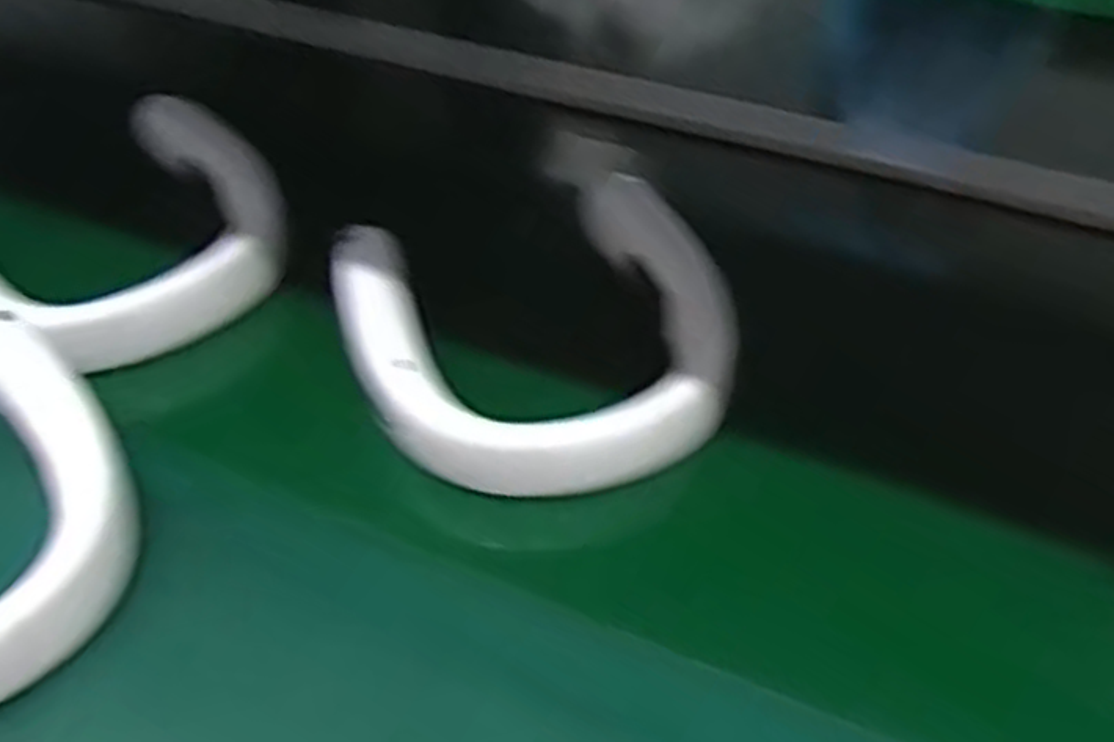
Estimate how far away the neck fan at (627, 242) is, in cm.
59.5
